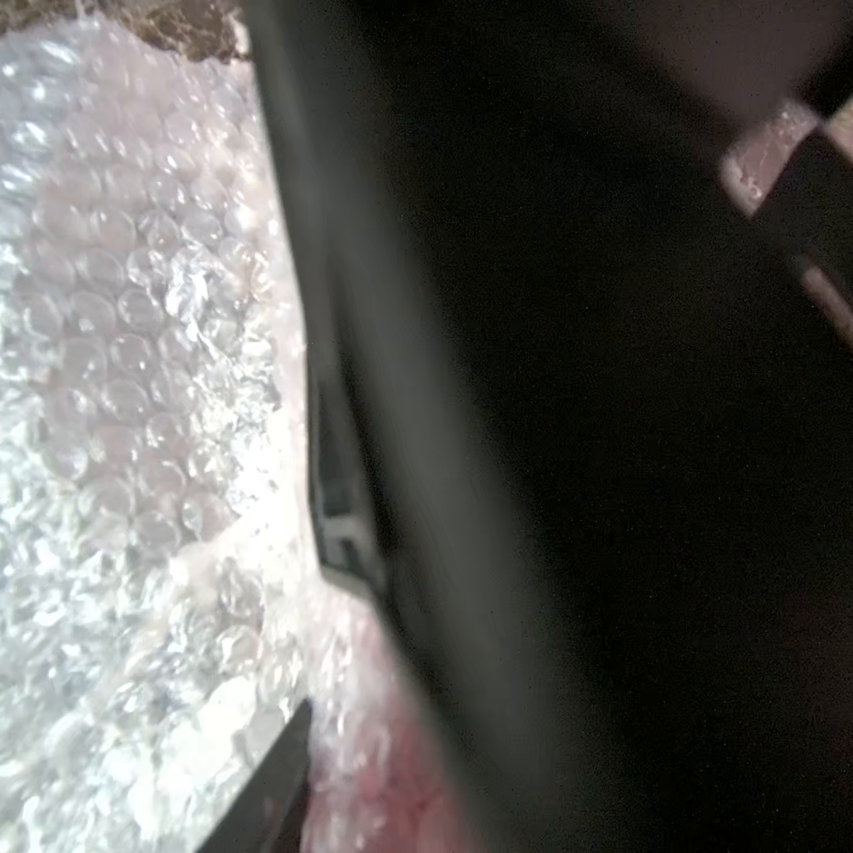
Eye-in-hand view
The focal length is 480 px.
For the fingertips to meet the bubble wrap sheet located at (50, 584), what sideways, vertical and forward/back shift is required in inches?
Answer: left by 3, up by 1, forward by 0
